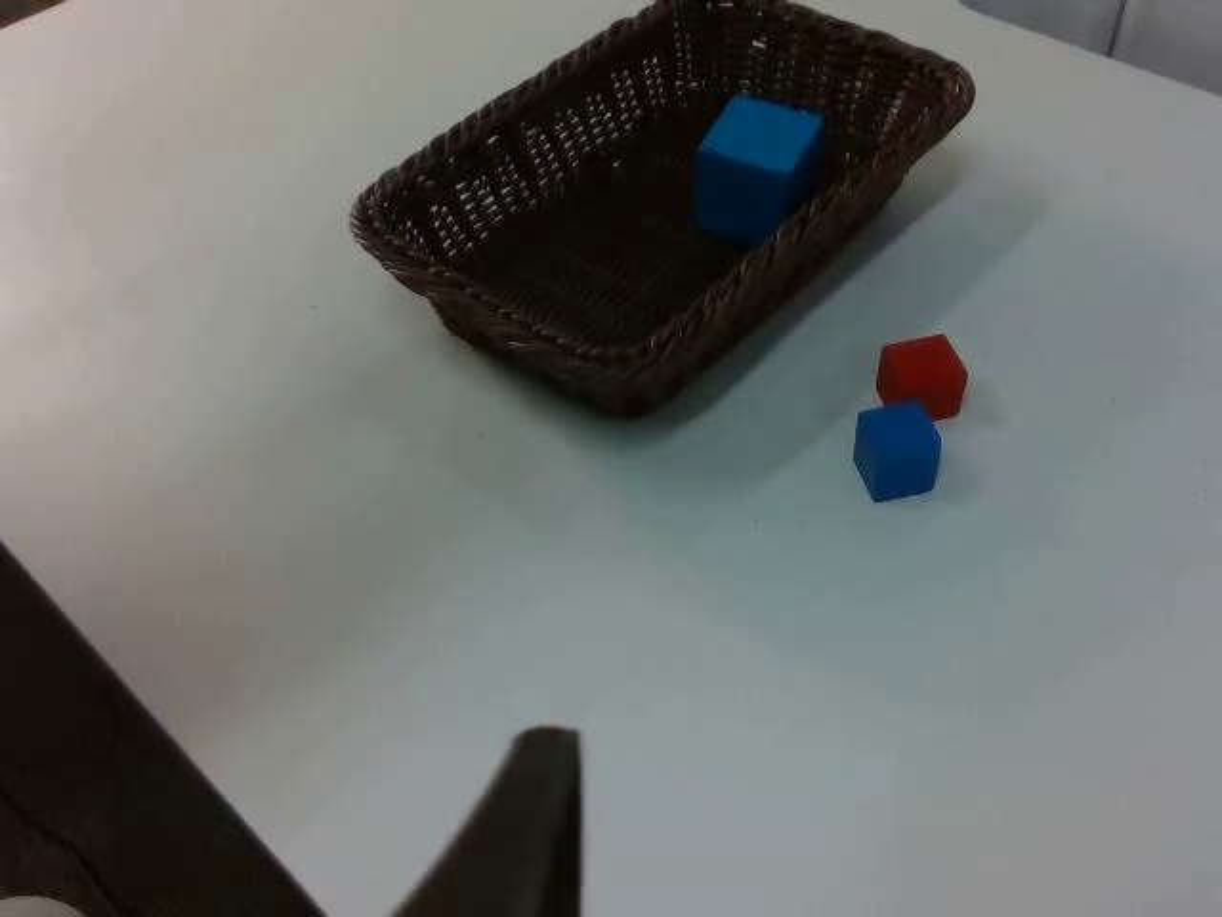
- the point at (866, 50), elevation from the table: 6.6cm
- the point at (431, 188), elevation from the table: 5.7cm
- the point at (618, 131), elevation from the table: 2.9cm
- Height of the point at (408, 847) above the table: 0.0cm
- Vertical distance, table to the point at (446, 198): 4.9cm
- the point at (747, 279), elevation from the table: 6.4cm
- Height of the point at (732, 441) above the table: 0.0cm
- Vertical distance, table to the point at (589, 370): 4.9cm
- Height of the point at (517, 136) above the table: 5.6cm
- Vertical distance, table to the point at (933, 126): 6.3cm
